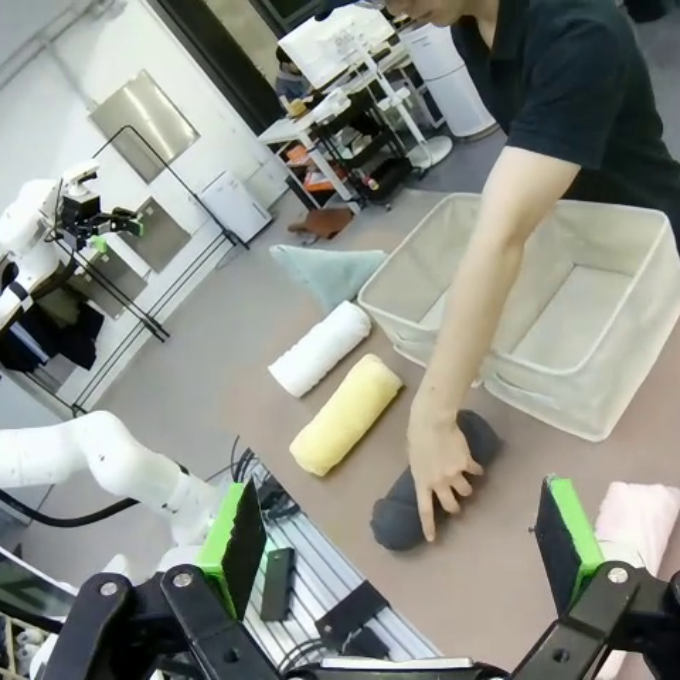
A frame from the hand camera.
> How long does the yellow towel measure from end to end?
(A) 1.09 metres (B) 0.21 metres (C) 0.63 metres (D) 0.37 metres
(B)
> how wide would u say the yellow towel is
(A) 0.16 metres (B) 0.04 metres (C) 0.08 metres
(C)
> If I'm looking through this camera, how far away is the yellow towel?
(A) 0.83 metres (B) 1.17 metres (C) 0.59 metres (D) 1.65 metres
(A)
> What depth does the camera see the dark grey roll at?
(A) 0.63 metres (B) 0.33 metres (C) 1.19 metres (D) 2.27 metres
(A)
